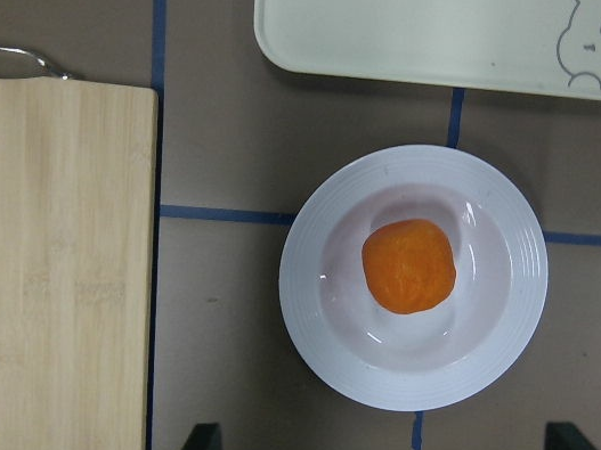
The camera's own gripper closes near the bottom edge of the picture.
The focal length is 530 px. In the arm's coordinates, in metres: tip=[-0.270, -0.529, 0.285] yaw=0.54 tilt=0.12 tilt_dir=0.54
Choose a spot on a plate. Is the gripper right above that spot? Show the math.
Plate: at (423, 359)
Spot straight below the gripper: (313, 282)
Error right in the picture ≈ 0.095 m
Error up in the picture ≈ -0.075 m
Picture right, in the arm's axes = (cos(yaw), sin(yaw)) = (cos(0.54), sin(0.54)) = (0.858, 0.514)
Picture up, in the arm's axes = (-sin(yaw), cos(yaw)) = (-0.514, 0.858)
Move = error right × picture right + error up × picture up = 0.095 × (0.858, 0.514) + (-0.075) × (-0.514, 0.858) = (0.120, -0.016) m
Target = tip + move = (-0.270, -0.529) + (0.120, -0.016) = (-0.150, -0.545) m
Distance to move = √(0.120² + (-0.016)²) = 0.121 m
Lined up (within 0.02 m)? 0.121 ≥ 0.02, so no
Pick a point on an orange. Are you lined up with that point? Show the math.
Orange: at (408, 267)
Spot straight below the gripper: (313, 282)
Error right in the picture ≈ 0.068 m
Error up in the picture ≈ 0.015 m
Picture right, in the arm's axes = (cos(yaw), sin(yaw)) = (cos(0.54), sin(0.54)) = (0.858, 0.514)
Picture up, in the arm's axes = (-sin(yaw), cos(yaw)) = (-0.514, 0.858)
Move = error right × picture right + error up × picture up = 0.068 × (0.858, 0.514) + 0.015 × (-0.514, 0.858) = (0.051, 0.048) m
Target = tip + move = (-0.270, -0.529) + (0.051, 0.048) = (-0.219, -0.481) m
Distance to move = √(0.051² + 0.048²) = 0.070 m
Lined up (within 0.02 m)? 0.070 ≥ 0.02, so no
